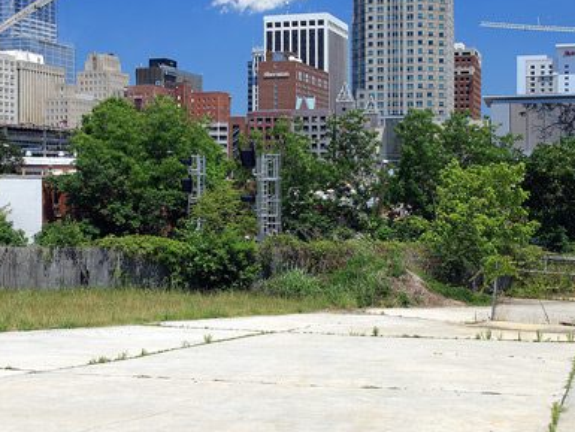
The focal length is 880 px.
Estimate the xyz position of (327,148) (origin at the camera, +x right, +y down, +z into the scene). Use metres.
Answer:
(2.55, -4.36, 57.10)

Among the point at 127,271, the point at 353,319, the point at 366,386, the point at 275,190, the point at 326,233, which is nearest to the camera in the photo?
the point at 366,386

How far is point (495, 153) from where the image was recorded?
55.4 metres

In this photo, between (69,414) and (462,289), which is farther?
(462,289)

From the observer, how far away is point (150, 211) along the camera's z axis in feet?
175

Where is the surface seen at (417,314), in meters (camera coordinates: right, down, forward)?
(4.13, 3.17, 28.77)

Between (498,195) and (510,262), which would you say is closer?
(510,262)

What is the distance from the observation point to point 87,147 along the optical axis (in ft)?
187

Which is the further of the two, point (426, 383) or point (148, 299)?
point (148, 299)

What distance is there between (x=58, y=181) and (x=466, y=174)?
87.4 ft

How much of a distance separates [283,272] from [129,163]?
79.8ft

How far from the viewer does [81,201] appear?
174 ft

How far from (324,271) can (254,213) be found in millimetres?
11821

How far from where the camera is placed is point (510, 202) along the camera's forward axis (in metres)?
36.8

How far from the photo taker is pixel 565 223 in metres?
55.6

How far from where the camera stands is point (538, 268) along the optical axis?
124 feet

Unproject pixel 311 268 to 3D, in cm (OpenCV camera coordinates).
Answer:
(88, 199, 3374)

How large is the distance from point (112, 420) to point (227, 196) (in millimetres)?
33147

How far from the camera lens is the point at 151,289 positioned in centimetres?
3322

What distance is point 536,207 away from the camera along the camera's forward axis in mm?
55606

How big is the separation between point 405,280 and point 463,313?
415 cm

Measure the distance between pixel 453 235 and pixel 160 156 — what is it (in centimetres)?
2757

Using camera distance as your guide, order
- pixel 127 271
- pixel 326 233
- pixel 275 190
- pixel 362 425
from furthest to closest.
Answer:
pixel 326 233
pixel 275 190
pixel 127 271
pixel 362 425
